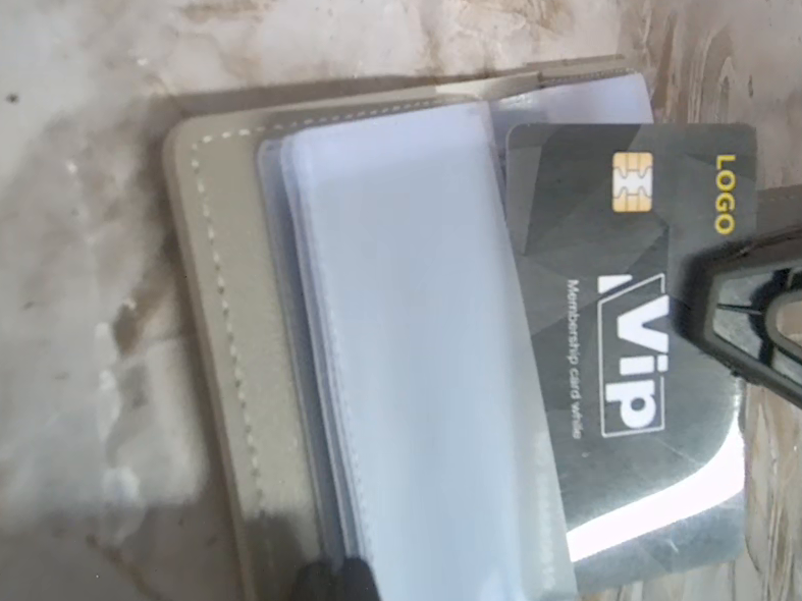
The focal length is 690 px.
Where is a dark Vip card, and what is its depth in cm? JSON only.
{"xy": [626, 199], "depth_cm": 13.3}
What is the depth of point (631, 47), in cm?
20.5
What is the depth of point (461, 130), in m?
0.126
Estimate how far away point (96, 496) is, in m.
0.084
